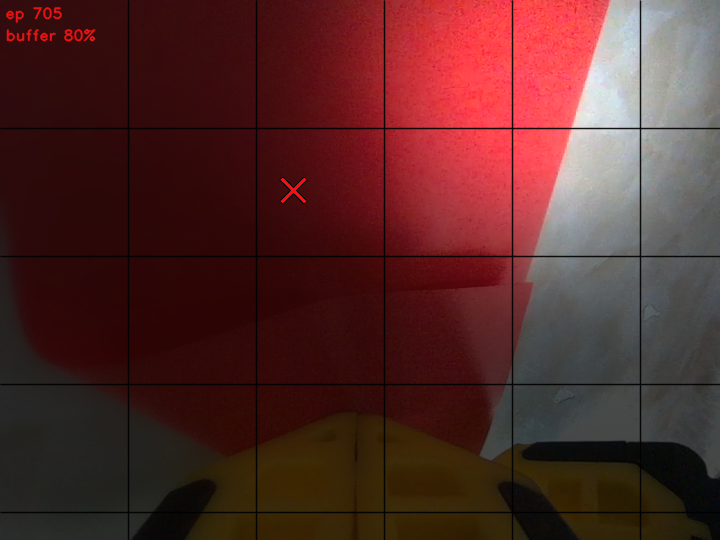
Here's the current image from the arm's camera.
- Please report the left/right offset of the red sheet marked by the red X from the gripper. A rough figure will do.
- 10 mm left
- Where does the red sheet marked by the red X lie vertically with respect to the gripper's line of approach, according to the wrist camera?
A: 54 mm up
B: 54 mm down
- A: 54 mm up
